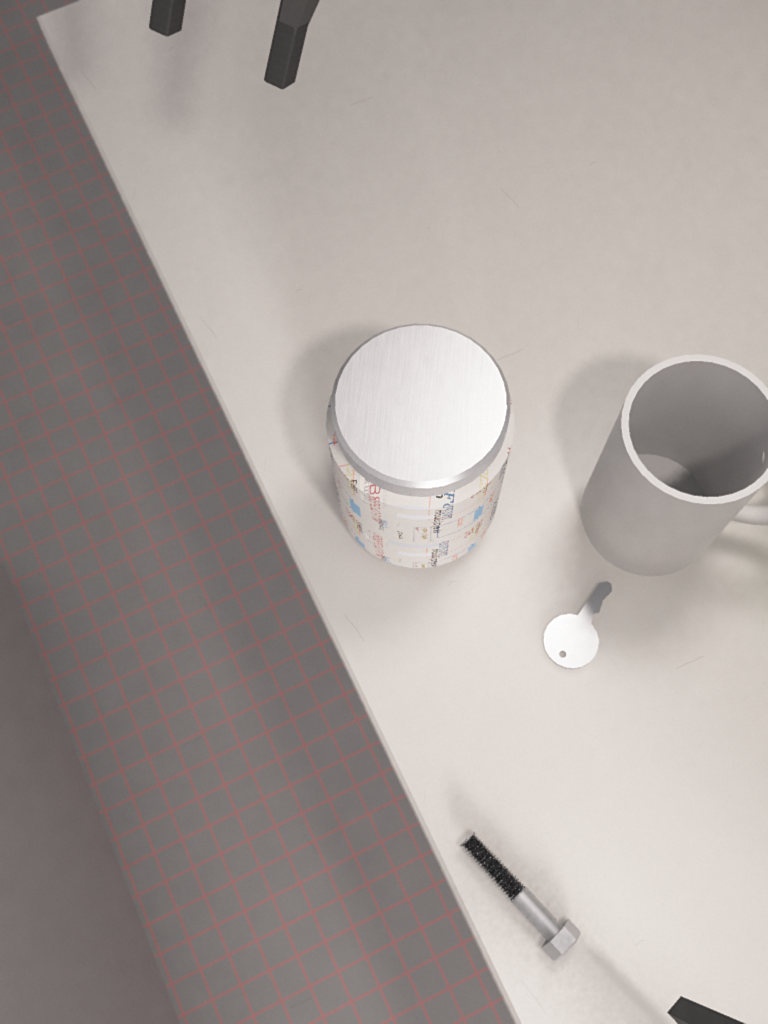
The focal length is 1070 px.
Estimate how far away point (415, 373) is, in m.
0.46
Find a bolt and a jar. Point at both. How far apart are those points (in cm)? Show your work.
Bolt: at (525, 901), depth ≈ 48.6 cm
Jar: at (419, 443), depth ≈ 44.7 cm
Offset in the image plane ≈ 21.1 cm
Depth offset = 48.6 - 44.7 = 3.9 cm
Distance = sqrt(offset in the image plane^2 + depth offset^2) = sqrt(21.1^2 + 3.9^2) = 21.5 cm
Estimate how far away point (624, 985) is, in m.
0.49
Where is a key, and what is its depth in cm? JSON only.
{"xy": [576, 633], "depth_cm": 53.5}
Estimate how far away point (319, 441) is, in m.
0.57
